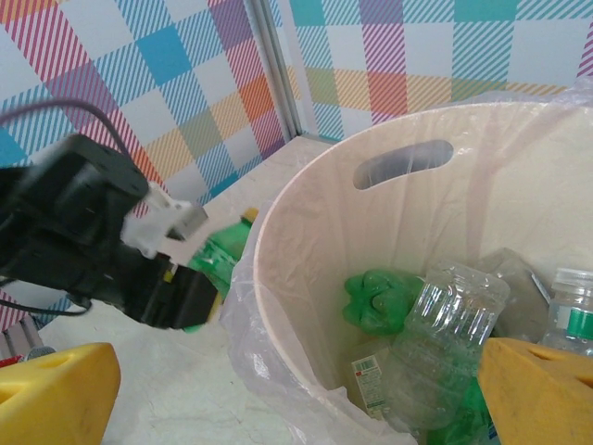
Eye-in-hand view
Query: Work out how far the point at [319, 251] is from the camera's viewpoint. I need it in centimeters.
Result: Looks like 30.7 centimeters.
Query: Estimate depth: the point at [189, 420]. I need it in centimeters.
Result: It's about 46.1 centimeters away.
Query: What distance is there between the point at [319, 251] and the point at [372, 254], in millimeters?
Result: It comes to 76 millimeters.
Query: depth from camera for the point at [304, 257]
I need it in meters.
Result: Depth: 0.290 meters.
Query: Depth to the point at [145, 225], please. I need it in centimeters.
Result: Looks like 36.0 centimeters.
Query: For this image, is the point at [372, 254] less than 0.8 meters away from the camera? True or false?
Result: true
